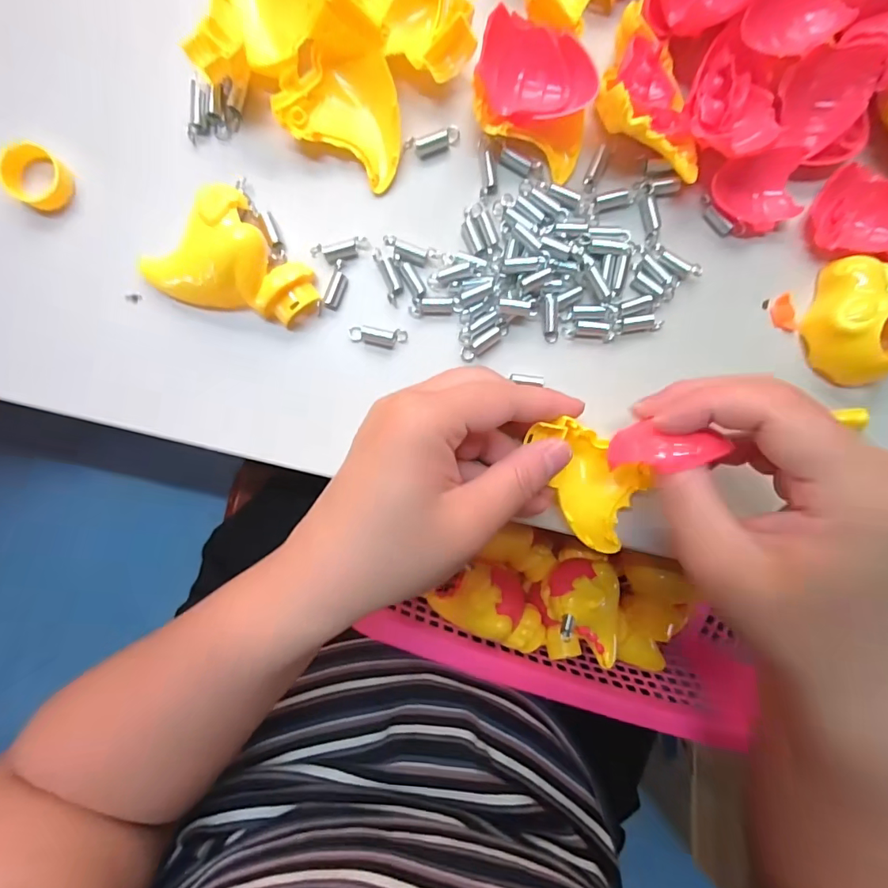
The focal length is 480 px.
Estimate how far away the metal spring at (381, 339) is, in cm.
23.3
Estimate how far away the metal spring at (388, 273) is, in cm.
23.2
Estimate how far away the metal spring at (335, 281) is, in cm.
22.9
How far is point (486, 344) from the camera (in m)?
0.23
